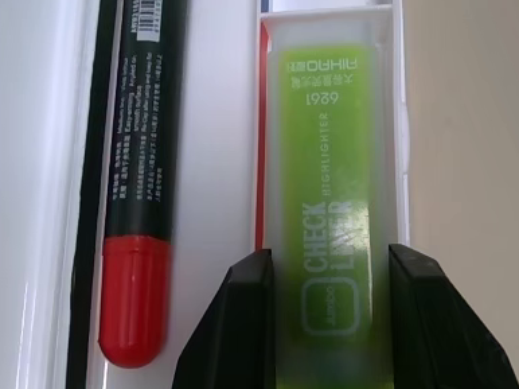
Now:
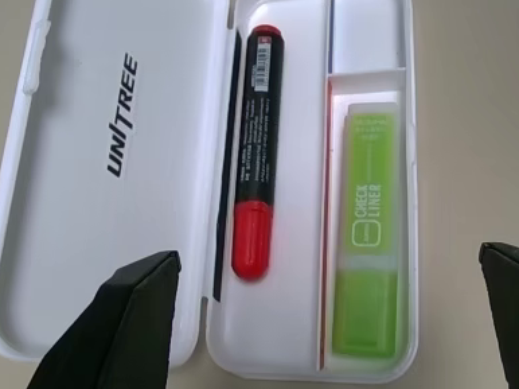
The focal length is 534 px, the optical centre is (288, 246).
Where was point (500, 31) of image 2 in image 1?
out of view
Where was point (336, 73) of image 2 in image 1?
[275, 12]
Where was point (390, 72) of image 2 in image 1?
[364, 12]
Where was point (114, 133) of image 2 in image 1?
out of view
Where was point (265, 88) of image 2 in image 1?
[155, 35]
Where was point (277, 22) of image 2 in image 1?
out of view
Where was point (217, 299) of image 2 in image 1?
out of view
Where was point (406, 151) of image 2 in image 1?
[392, 148]
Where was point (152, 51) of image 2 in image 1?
out of view
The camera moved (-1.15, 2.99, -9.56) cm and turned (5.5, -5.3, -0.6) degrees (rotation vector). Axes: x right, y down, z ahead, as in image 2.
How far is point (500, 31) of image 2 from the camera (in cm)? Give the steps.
Same point in image 1: out of view, so can't triangulate
Depth ≈ 24.9 cm
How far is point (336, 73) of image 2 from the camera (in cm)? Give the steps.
Same point in image 1: (275, 12)
Lens distortion: small
Corrected for the turn = (275, 12) rotated by (-5.5, 5.3, 0.6) degrees = (326, 71)
Disparity in x = 326 - 336 = -10 px
Pixels from centre = 326 - 288 = 38 px
Depth = (focal length · move right - pixels from centre · move ahead) / disparity = (534 · (-1.15) - 38 · (-9.56)) / (-10) = (-614.1 - (-363.28)) / (-10) = -250.82 / (-10) = 25.1 cm
